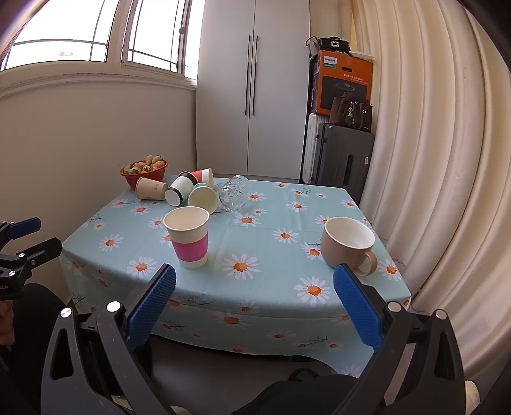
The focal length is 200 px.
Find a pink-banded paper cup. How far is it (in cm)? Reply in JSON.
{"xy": [190, 235], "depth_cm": 28.3}
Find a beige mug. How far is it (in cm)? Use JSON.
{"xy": [355, 237], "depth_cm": 35.4}
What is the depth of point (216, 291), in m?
0.28
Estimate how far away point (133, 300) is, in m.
0.07
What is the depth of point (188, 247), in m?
0.29
